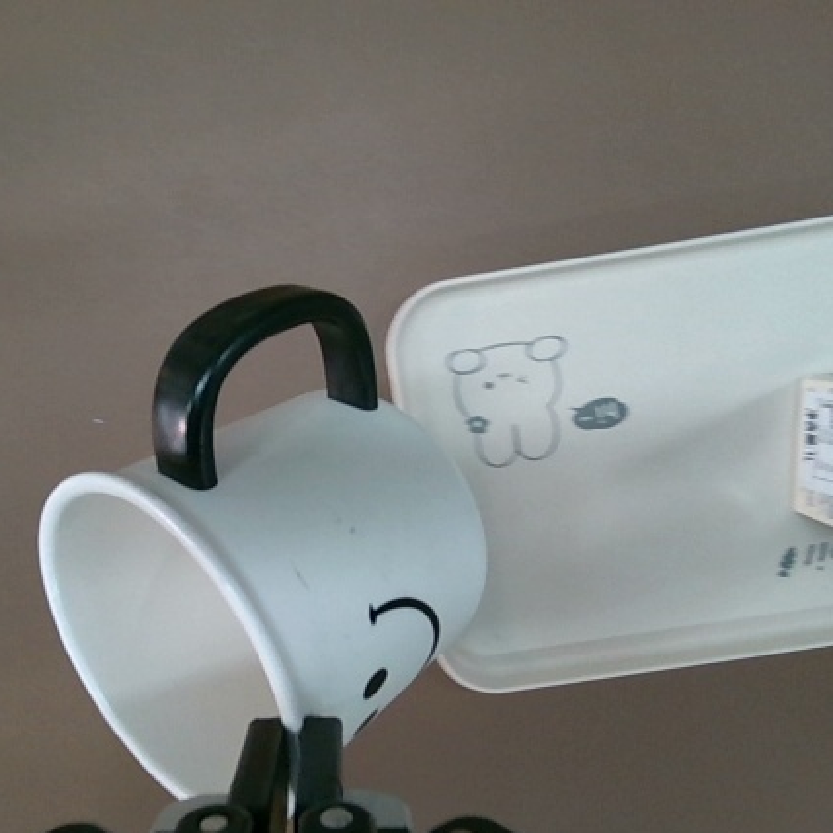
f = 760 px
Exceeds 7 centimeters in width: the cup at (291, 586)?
yes
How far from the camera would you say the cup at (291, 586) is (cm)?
Looks like 14.3 centimeters.
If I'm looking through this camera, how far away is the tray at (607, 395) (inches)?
Roughly 15.1 inches from the viewpoint.
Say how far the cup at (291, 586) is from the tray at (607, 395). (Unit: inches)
My estimate is 11.3 inches.
